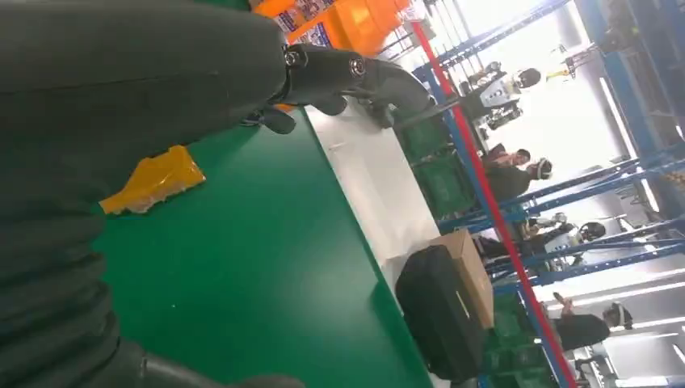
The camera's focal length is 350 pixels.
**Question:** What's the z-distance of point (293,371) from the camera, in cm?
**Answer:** 43

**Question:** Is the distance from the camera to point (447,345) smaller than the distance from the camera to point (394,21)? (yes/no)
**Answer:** No

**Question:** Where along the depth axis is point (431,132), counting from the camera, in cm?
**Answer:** 223

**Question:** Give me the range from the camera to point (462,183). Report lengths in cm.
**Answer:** 221

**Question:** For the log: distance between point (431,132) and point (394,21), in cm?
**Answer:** 188

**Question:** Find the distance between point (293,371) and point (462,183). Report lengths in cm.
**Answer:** 198

